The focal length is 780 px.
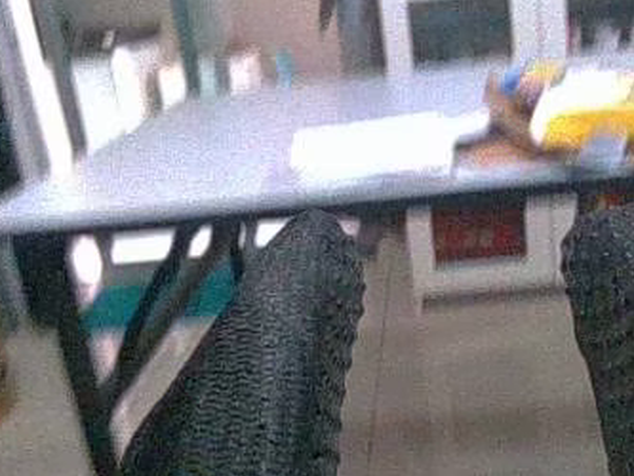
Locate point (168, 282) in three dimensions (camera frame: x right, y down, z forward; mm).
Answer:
(-167, 50, 911)

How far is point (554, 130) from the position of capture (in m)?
0.63

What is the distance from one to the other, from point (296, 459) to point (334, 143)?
24.90 inches

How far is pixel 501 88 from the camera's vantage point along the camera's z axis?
761 mm

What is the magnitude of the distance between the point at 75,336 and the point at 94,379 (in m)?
0.05

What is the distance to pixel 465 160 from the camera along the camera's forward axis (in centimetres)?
68.8

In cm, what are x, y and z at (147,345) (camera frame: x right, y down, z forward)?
(-19.6, 12.5, 94.2)

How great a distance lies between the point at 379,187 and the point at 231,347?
1.993ft

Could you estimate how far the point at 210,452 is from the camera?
62 mm

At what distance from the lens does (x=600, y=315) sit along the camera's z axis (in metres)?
0.08

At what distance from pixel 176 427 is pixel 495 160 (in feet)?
2.11

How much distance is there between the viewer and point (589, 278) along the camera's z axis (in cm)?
8.7

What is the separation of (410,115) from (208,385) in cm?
83.5

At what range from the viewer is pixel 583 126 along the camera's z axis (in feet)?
2.03

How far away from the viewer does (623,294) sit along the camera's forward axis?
78mm

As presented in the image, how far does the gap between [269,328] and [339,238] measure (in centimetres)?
2.6

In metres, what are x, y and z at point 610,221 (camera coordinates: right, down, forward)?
(0.032, -0.002, 0.081)

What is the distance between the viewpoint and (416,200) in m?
0.66
